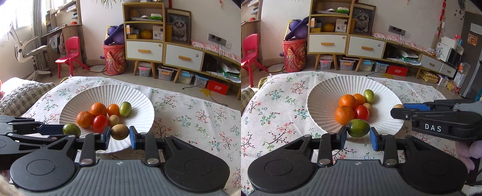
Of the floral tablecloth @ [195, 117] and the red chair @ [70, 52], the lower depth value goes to the floral tablecloth.
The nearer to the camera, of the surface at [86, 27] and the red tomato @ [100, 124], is the red tomato @ [100, 124].
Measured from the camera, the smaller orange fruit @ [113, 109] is 25.0 cm away.
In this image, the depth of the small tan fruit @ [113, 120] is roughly 22.7 cm.
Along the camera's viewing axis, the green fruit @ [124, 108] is 24.3 cm out.
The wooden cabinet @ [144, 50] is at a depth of 96.0 cm.
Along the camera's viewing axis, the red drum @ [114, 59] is 115.1 cm out.
